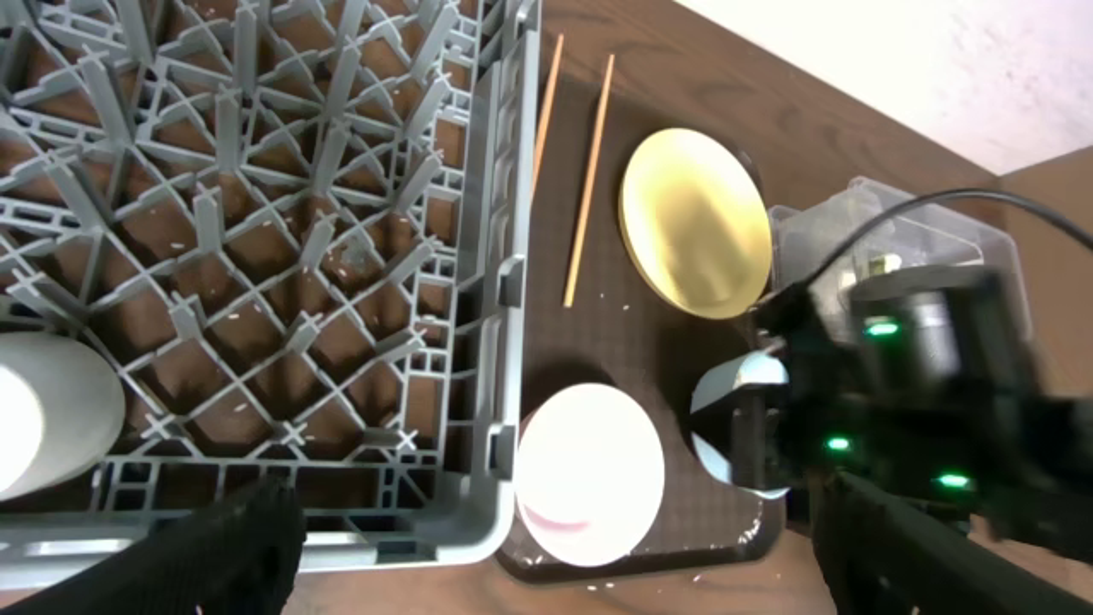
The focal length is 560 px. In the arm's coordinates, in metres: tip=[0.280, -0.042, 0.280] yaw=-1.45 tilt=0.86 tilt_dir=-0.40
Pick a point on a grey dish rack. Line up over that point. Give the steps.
Grey dish rack: pixel (267, 147)
Spot straight below the gripper: (314, 468)
Gap right in the image: about -0.050 m
Gap up in the image: about 0.193 m
Image right, in the arm's axes = (cos(yaw), sin(yaw)) = (cos(-1.45), sin(-1.45)) = (0.121, -0.993)
Image up, in the arm's axes = (-sin(yaw), cos(yaw)) = (0.993, 0.121)
Move = gap right * image right + gap up * image up = -0.050 * (0.121, -0.993) + 0.193 * (0.993, 0.121) = (0.186, 0.073) m
New position = tip + move = (0.280, -0.042) + (0.186, 0.073) = (0.466, 0.031) m
Distance to move = sqrt(0.186^2 + 0.073^2) = 0.200 m
Lined up to begin with (within 0.02 m)? 0.200 >= 0.02, so no
